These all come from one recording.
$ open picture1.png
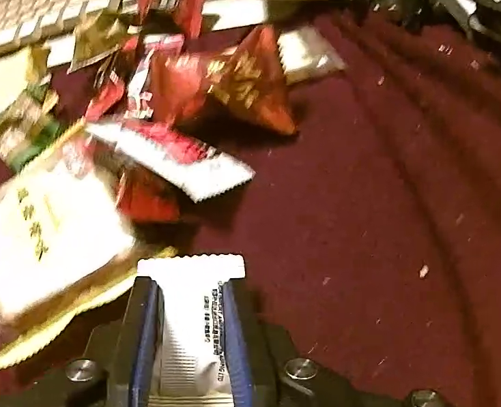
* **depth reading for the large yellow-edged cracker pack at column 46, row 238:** 0.154 m
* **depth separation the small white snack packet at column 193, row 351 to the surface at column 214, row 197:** 0.064 m
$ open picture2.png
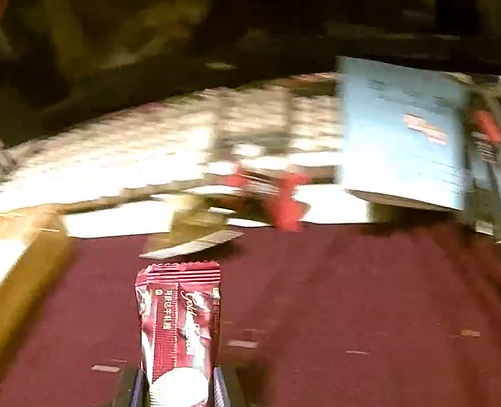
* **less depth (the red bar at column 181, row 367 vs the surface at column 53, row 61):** The red bar at column 181, row 367
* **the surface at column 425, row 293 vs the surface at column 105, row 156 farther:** The surface at column 105, row 156
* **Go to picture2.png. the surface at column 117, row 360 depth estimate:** 0.172 m
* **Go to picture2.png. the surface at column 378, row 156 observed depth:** 0.222 m
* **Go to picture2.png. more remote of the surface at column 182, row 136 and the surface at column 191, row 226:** The surface at column 182, row 136
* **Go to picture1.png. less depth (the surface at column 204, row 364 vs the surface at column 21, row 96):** The surface at column 204, row 364
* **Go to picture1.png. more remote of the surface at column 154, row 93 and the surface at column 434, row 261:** The surface at column 154, row 93
